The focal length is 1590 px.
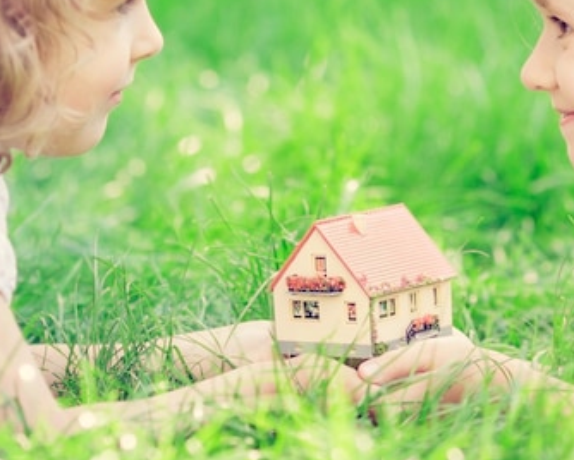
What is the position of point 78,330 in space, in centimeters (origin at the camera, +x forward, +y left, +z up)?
(286, 37, -18)

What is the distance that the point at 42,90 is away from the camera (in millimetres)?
2475

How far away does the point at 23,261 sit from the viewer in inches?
129

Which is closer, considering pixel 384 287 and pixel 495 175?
pixel 384 287

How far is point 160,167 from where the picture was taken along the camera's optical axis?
392 centimetres

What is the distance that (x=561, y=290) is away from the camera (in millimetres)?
3026

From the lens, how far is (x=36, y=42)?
2.47 meters

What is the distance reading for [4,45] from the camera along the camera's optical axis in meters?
2.41

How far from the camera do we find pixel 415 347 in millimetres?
2463

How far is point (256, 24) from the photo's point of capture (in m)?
5.02

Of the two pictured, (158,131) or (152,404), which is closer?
(152,404)

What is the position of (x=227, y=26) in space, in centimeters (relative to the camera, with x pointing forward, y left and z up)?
(500, 19, 64)

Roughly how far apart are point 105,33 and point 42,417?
2.20 feet

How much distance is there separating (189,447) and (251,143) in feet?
5.78

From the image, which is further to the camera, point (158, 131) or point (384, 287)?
point (158, 131)

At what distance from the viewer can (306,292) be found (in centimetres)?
247

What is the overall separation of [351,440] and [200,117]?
91.6 inches

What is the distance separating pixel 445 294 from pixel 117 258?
85cm

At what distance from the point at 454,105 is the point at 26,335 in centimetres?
145

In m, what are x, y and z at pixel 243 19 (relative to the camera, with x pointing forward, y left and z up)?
(5.09, 0.14, 0.68)

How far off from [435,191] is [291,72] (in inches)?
38.6
